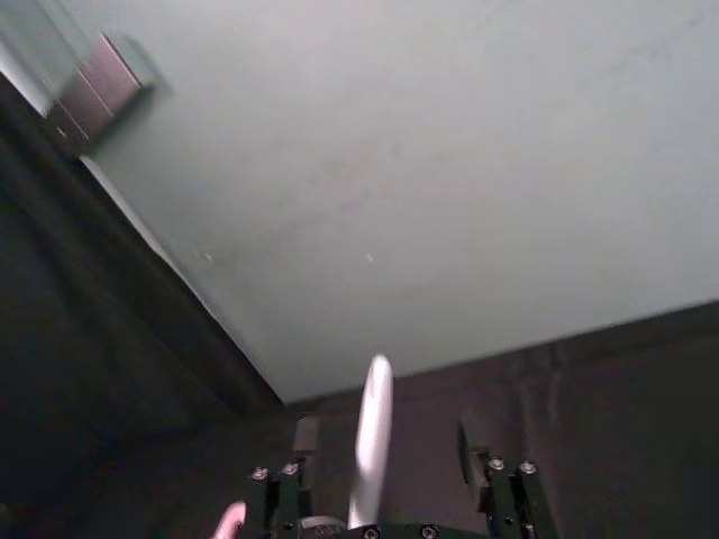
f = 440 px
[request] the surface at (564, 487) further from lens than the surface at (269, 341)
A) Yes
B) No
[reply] B)
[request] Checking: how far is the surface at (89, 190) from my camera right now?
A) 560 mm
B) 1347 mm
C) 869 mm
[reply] C)
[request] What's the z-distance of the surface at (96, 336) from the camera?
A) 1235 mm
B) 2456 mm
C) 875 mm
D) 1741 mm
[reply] C)
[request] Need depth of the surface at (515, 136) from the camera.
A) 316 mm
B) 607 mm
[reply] B)
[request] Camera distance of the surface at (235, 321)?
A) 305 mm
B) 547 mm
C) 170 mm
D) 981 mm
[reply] D)
